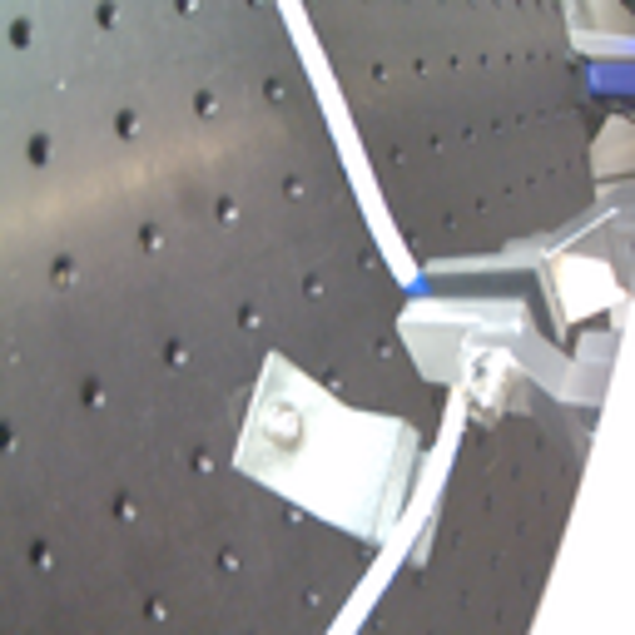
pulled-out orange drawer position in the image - No pulled-out orange drawer in view
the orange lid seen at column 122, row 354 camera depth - Orange lid not visible
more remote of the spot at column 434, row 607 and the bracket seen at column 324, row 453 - The spot at column 434, row 607
